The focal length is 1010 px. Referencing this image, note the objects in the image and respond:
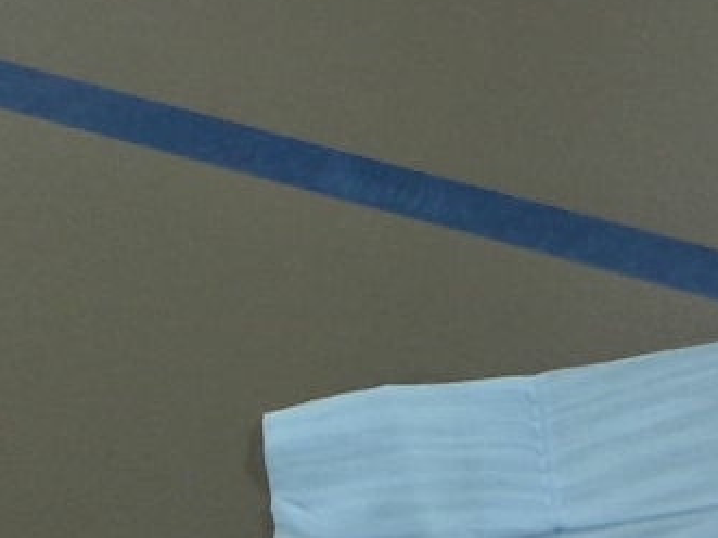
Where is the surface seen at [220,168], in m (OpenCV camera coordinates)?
(-0.027, -0.020, 0.196)

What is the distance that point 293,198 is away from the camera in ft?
0.642

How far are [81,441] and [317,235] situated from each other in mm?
58

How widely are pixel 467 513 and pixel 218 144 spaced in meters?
0.083

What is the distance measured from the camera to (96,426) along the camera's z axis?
0.178m

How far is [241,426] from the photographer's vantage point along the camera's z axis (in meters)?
0.181

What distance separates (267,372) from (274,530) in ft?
0.091

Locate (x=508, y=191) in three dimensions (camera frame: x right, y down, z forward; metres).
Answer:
(0.029, -0.015, 0.200)

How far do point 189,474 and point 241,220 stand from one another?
0.160 feet

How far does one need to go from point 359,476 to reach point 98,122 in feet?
0.280

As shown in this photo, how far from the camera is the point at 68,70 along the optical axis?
0.658ft

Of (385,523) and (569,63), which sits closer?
(385,523)

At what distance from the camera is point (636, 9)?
216 millimetres

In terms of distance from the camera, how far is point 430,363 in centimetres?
18.7

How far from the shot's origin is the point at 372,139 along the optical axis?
20.1 cm

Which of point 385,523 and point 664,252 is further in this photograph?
point 664,252

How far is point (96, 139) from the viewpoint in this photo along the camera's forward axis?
0.643 ft

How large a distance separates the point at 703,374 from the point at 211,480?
0.091 metres

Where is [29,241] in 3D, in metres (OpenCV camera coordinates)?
(-0.063, -0.005, 0.188)

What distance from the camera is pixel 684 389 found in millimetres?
188
